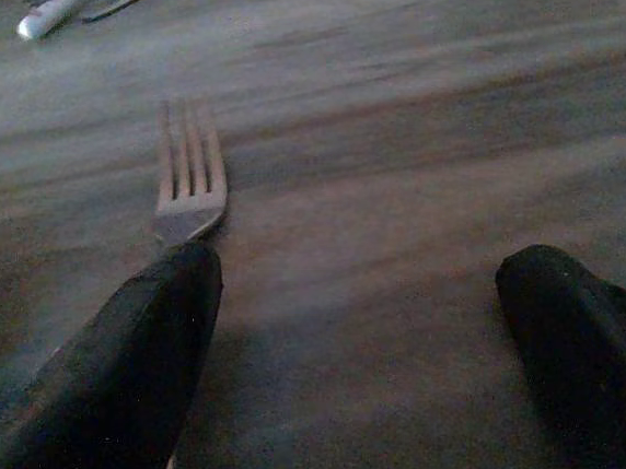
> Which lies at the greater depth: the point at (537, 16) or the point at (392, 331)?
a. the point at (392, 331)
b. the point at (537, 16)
b.
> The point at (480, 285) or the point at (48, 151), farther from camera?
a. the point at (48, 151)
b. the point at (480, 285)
a.
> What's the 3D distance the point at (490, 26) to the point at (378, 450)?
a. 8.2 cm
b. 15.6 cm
b.
